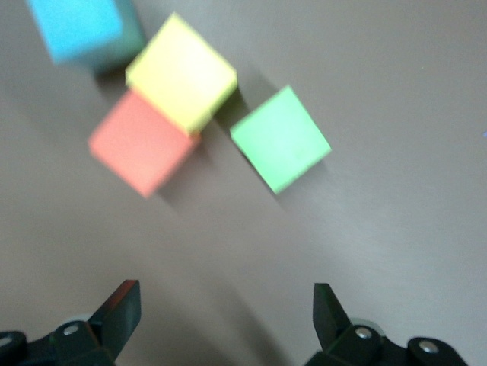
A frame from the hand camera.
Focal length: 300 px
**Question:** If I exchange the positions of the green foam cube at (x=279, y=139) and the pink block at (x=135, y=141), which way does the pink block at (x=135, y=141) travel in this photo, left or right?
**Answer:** Right

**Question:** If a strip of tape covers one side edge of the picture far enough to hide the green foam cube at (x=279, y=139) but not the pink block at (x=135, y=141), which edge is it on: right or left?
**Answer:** Right

